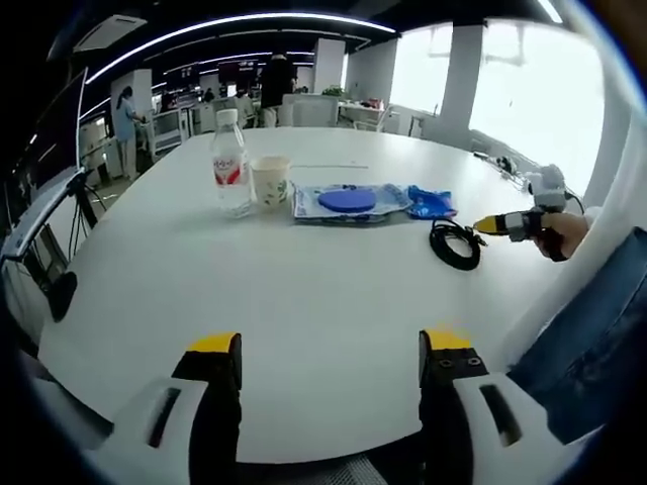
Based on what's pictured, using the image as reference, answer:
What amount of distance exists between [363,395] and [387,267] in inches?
6.74

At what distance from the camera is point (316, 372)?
0.168 m

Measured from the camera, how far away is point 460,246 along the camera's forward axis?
0.334 metres

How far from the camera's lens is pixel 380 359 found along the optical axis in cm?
18.1

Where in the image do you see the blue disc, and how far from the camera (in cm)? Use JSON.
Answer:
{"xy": [347, 200], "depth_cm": 37.9}

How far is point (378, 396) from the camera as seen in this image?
151mm

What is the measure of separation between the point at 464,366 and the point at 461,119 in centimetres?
311.2

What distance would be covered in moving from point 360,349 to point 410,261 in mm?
156

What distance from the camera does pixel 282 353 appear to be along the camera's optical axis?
17.9 centimetres

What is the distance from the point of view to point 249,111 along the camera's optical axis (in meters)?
2.616

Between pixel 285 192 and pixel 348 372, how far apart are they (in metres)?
0.290

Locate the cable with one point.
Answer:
(454, 245)

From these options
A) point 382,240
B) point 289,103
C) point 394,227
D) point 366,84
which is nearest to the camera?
point 382,240

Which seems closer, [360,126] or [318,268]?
[318,268]

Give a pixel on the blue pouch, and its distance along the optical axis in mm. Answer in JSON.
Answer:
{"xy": [431, 200], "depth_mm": 426}

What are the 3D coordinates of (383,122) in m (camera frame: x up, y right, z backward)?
(1.666, 0.747, -2.633)

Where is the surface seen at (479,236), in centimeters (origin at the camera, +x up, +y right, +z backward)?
(0.7, 29.2, -34.5)

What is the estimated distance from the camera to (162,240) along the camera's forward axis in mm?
273

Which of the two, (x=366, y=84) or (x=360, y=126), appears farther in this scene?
(x=366, y=84)

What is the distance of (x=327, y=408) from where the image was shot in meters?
0.141
